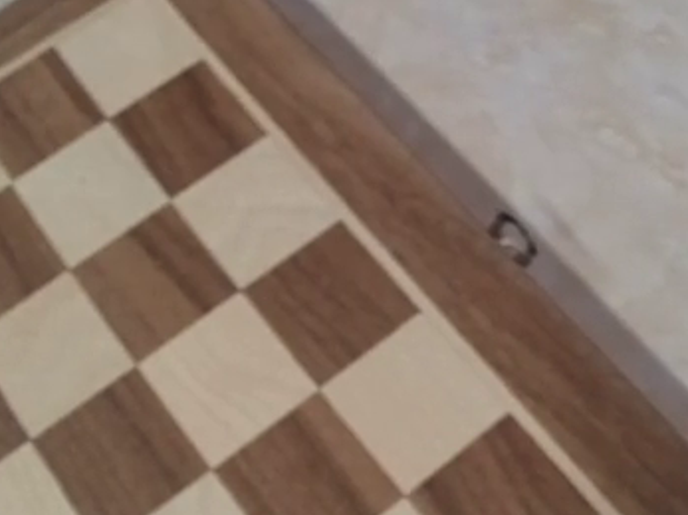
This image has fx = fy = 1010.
**Question:** How far into the scene is the surface at (x=445, y=60), counting from the camera? Tell me briefly.
**Answer:** The surface at (x=445, y=60) sits 29.0 cm from the camera.

**Question:** What's the z-distance of the surface at (x=52, y=292) from the camera? Tell me briefly.
**Answer:** The scene depth at the surface at (x=52, y=292) is 24.0 cm.

**Question:** Depth reading at the surface at (x=677, y=264)? Answer in a sentence.
**Answer:** Relative to the camera, the surface at (x=677, y=264) sits at a depth of 26.0 cm.

**Question:** How far is the surface at (x=445, y=60) from the surface at (x=52, y=292)? Answer in a sentence.
**Answer:** The vector from the surface at (x=445, y=60) to the surface at (x=52, y=292) has a length of 12.9 cm.

**Question:** distance between the surface at (x=18, y=343) and the surface at (x=677, y=264)? Answer in a sentence.
**Answer:** Going straight from the surface at (x=18, y=343) to the surface at (x=677, y=264) covers 16.8 cm.

**Question:** farther from camera: the surface at (x=18, y=343) than the surface at (x=411, y=0)? (yes/no)
**Answer:** no

